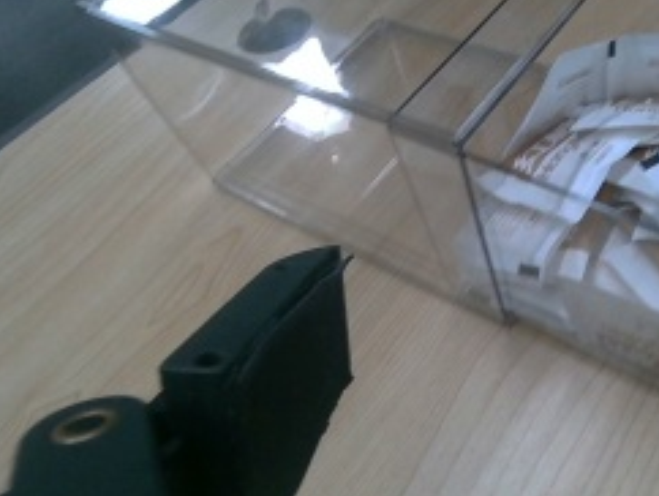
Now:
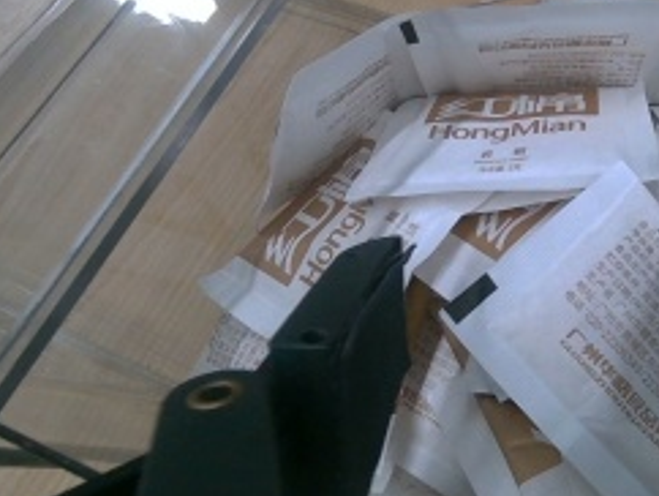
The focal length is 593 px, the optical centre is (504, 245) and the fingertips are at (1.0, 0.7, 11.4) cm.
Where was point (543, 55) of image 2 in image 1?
out of view
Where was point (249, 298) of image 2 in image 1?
[503, 186]
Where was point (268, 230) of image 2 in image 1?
[515, 154]
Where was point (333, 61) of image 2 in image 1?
[573, 56]
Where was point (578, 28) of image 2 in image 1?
out of view
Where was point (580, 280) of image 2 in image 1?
out of view
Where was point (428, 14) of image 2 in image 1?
[626, 37]
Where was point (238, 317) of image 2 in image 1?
[496, 194]
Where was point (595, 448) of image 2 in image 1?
out of view
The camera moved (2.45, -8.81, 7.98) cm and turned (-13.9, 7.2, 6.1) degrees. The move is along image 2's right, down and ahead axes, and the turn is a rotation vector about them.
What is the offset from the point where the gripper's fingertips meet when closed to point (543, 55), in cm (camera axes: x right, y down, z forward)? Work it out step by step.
Match in image 1: out of view, so can't triangulate
Depth ≈ 14.4 cm
Right of the camera = (x - centre x) * depth / focal length = (543 - 504) * 14.4 / 593 = 0.9 cm
Down from the camera = (y - centre y) * depth / focal length = (55 - 245) * 14.4 / 593 = -4.6 cm
From the fingertips = (right, down, depth) - fingertips = (0.9, -4.6, 14.4) - (1.0, 0.7, 11.4) = (-0.1, -5.3, 3.0) cm
Between the fingers? no
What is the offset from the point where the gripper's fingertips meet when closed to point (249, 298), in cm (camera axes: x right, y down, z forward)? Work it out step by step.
Match in image 1: (503, 186)
Lens distortion: small
Corrected for the turn = (503, 186) rotated by (13.9, -7.2, -6.1) degrees = (411, 38)
Parallax in y = 38 - 298 = -260 px
Pixels from centre = 38 - 245 = -207 px
Depth = (focal length * move down - pixels from centre * move ahead) / parallax = (593 * (-8.81) - (-207) * 7.98) / (-260) = (-5224.33 - (-1651.86)) / (-260) = -3572.47 / (-260) = 13.7 cm
Right of the camera = (x - centre x) * depth / focal length = (249 - 504) * 13.7 / 593 = -5.9 cm
Down from the camera = (y - centre y) * depth / focal length = (298 - 245) * 13.7 / 593 = 1.2 cm
From the fingertips = (right, down, depth) - fingertips = (-5.9, 1.2, 13.7) - (1.0, 0.7, 11.4) = (-6.9, 0.5, 2.3) cm
Between the fingers? no
